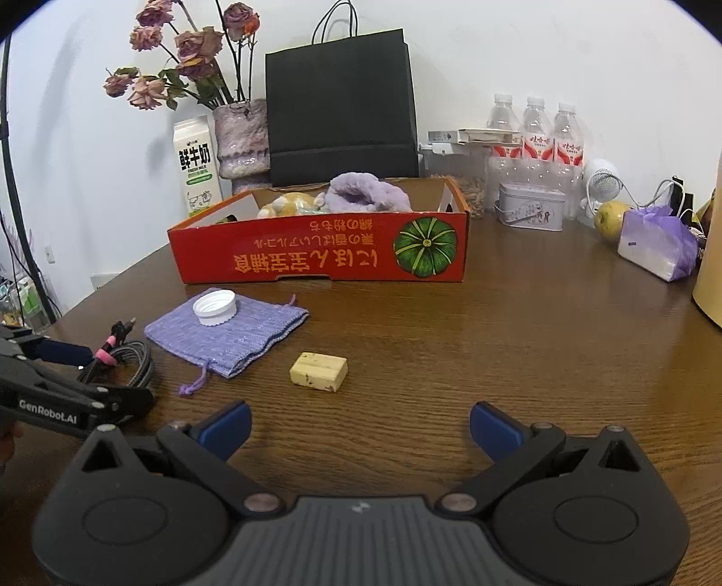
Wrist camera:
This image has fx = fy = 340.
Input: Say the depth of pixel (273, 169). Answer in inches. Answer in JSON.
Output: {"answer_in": 21.5}
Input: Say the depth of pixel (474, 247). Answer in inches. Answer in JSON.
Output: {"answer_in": 15.8}
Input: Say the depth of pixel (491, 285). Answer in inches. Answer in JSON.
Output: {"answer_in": 12.3}
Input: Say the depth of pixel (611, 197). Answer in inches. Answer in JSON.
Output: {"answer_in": 17.9}
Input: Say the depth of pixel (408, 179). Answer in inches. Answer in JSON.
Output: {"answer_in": 18.7}
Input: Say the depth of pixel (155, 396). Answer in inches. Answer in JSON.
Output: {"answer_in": 8.2}
